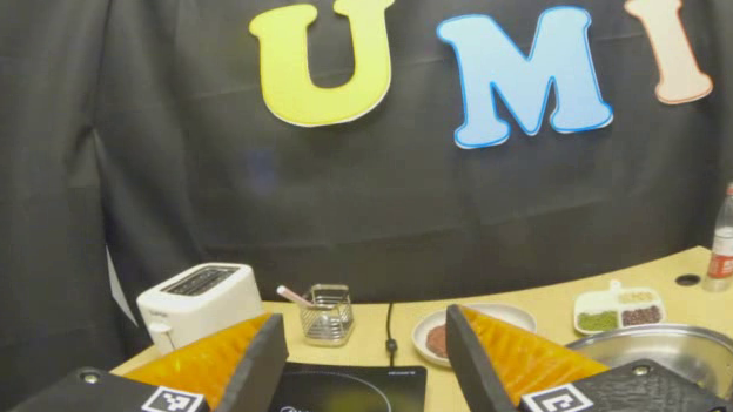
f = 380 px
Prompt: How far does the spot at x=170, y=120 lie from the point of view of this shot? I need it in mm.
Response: about 855 millimetres

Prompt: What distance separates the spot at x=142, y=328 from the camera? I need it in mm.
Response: about 936 millimetres

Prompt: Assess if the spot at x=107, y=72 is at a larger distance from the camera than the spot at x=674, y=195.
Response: yes

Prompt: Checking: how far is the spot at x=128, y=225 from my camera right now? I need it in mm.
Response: about 897 millimetres

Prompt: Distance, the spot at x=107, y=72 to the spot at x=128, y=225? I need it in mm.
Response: about 515 millimetres

